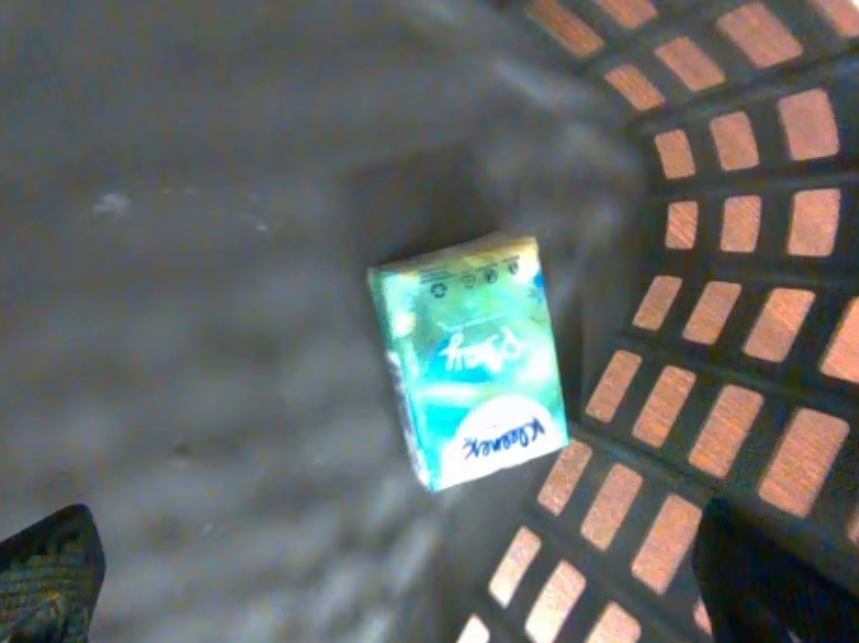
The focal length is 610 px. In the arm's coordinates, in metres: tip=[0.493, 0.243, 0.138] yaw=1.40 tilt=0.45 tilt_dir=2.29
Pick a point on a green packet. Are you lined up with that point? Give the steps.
Green packet: pixel (461, 295)
Where the gripper would land: (298, 385)
Error right in the image: about 0.046 m
Error up in the image: about 0.032 m
Image right, in the arm's axes = (cos(yaw), sin(yaw)) = (cos(1.40), sin(1.40)) = (0.170, 0.985)
Image up, in the arm's axes = (-sin(yaw), cos(yaw)) = (-0.985, 0.170)
Move = error right * image right + error up * image up = 0.046 * (0.170, 0.985) + 0.032 * (-0.985, 0.170) = (-0.024, 0.051) m
Goal = tip + move = (0.493, 0.243) + (-0.024, 0.051) = (0.469, 0.294) m
Distance to move = sqrt((-0.024)^2 + 0.051^2) = 0.056 m
Lined up (within 0.02 m)? 0.056 >= 0.02, so no
